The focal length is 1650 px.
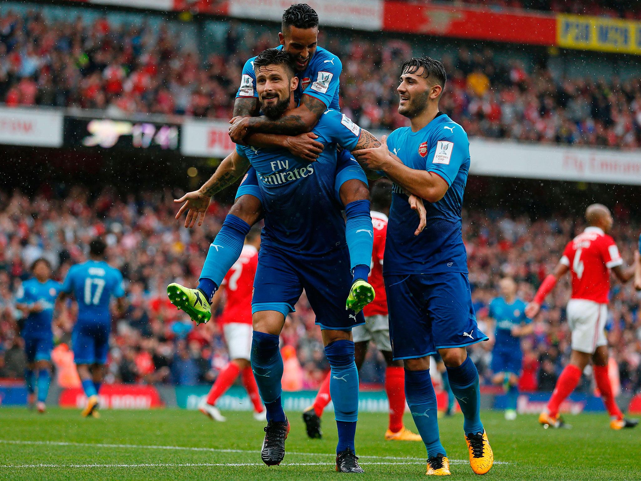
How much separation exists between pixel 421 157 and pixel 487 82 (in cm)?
4465

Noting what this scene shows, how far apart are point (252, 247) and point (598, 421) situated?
690 centimetres

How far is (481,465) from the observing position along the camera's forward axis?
9.58m

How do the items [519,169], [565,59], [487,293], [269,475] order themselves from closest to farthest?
[269,475]
[487,293]
[519,169]
[565,59]

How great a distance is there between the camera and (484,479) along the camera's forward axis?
9.04 metres

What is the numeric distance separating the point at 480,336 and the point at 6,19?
3444 cm

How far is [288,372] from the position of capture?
1250 inches

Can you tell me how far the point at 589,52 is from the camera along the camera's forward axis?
60312 mm

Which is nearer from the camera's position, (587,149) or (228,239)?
(228,239)

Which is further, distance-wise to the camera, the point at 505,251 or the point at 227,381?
the point at 505,251

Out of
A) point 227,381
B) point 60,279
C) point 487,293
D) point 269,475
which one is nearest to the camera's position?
point 269,475

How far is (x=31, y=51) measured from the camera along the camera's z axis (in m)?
41.5

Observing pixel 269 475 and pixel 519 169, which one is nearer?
pixel 269 475

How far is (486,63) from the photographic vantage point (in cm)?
5544

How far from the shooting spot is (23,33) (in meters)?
42.6

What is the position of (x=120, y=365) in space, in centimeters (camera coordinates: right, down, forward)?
(-370, 232, 3061)

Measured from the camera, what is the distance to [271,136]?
9.66m

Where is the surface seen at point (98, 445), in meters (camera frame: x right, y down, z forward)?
(-1.80, 1.66, 13.42)

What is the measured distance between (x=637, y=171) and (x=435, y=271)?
139 feet

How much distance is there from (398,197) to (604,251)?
870 centimetres

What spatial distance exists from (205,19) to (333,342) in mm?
42177

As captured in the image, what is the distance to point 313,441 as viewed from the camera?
15.0 m

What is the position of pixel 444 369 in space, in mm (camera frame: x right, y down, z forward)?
(1932, 2020, 25828)
